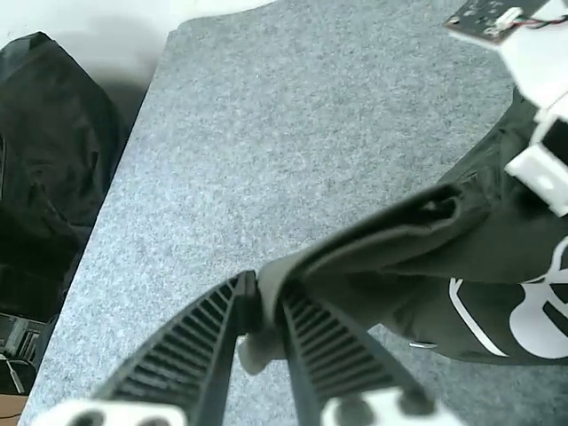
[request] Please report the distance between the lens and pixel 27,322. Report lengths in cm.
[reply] 142.8cm.
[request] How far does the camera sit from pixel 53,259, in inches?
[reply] 39.5in.
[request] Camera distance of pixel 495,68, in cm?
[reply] 34.8cm.
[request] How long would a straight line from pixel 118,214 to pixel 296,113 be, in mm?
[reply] 259mm.
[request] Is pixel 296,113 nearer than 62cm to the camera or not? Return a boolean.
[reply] True
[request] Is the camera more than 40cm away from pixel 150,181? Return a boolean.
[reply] True
